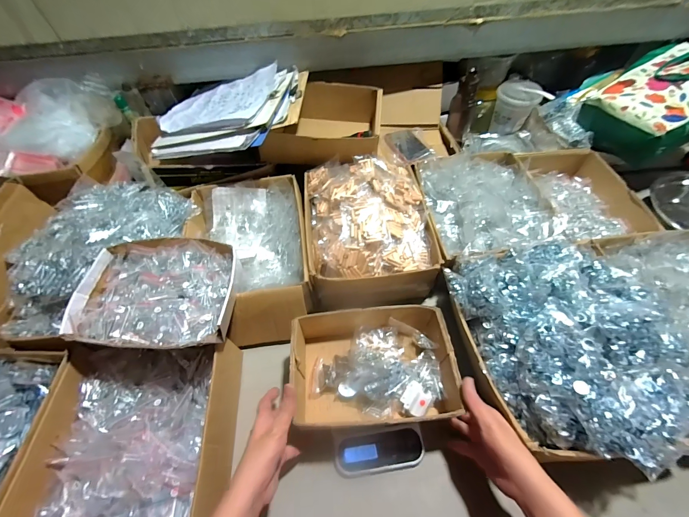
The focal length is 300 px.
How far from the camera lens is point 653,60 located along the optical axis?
757 millimetres

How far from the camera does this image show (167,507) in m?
0.413

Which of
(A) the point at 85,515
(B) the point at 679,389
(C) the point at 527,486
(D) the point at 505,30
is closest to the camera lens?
(C) the point at 527,486

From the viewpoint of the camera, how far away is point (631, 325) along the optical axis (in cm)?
39.4

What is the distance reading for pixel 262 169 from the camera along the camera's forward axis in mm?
767

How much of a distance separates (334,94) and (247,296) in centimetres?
59.2

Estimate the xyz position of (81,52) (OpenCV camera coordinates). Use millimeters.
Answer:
(-594, -466, 669)

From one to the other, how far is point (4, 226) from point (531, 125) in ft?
4.167

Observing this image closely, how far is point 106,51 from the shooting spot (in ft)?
2.205

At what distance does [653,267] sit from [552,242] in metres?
0.233

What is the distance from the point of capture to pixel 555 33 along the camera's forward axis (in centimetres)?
73.3

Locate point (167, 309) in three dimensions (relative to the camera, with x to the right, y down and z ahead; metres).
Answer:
(-0.283, 0.082, 0.473)

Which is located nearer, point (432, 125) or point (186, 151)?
point (186, 151)

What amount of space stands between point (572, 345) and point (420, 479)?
29.9 cm

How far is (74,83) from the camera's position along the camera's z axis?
715mm

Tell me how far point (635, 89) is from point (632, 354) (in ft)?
2.312

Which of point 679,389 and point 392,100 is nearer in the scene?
point 679,389

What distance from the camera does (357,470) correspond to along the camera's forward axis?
0.463m

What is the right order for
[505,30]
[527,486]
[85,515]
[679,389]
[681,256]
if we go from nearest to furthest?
[527,486]
[679,389]
[85,515]
[681,256]
[505,30]

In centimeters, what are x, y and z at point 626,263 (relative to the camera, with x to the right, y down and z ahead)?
(53.1, 0.9, 55.7)

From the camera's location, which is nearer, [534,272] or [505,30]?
[534,272]

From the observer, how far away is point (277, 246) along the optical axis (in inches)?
25.97

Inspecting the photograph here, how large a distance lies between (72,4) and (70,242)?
530 mm
